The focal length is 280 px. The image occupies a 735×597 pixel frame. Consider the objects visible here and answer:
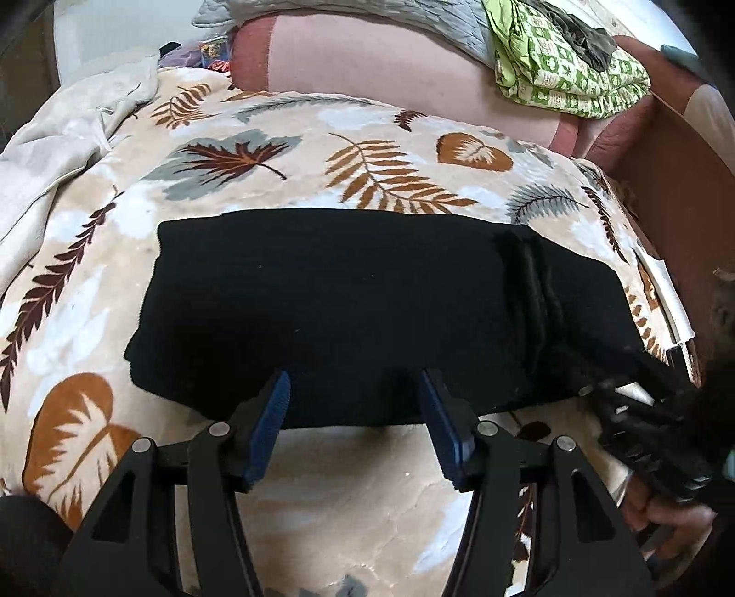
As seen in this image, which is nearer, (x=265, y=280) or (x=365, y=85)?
(x=265, y=280)

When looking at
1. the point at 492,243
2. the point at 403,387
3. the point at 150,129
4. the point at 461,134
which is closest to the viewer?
the point at 403,387

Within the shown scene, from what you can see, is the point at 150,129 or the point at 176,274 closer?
the point at 176,274

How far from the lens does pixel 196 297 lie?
138 mm

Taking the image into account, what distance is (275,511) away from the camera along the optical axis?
0.107 meters

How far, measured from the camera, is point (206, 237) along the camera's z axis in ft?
0.515

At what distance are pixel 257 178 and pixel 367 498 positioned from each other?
0.265 meters

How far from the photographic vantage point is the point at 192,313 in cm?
13.4

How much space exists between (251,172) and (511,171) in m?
0.349

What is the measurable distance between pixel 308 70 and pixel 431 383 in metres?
0.558

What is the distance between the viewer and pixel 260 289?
0.479ft

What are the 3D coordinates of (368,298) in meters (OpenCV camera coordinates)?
(0.008, -0.001, 0.155)

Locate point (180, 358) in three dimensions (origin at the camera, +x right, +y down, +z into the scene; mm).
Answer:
(-89, 30, 124)

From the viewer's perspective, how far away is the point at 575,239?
271 millimetres

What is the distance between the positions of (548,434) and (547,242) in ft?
0.480

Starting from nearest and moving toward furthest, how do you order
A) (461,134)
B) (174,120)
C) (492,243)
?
(492,243)
(174,120)
(461,134)

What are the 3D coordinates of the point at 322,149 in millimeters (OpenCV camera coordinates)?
(-35, -168, 281)

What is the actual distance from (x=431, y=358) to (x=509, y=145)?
473 mm

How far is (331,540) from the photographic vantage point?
0.336 feet

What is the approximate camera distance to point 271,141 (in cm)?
27.7

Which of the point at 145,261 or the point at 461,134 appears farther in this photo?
the point at 461,134

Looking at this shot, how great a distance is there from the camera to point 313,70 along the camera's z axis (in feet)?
1.296
